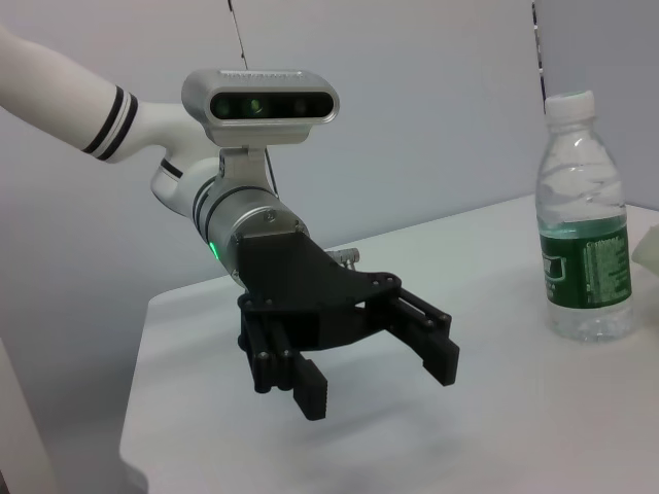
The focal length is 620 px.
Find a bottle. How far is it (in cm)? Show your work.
Location: (580, 203)
Edge pixels: (566, 95), (597, 341)
Size in the image = √((597 − 566)² + (341 − 95)²) = 248 px
Physical size ≈ 17.9 cm
Distance = focal length × physical size / size in the image = 620 × 17.9 / 248 = 44.8 cm
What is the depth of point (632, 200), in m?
0.78
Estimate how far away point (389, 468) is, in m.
0.37
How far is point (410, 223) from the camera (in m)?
0.92
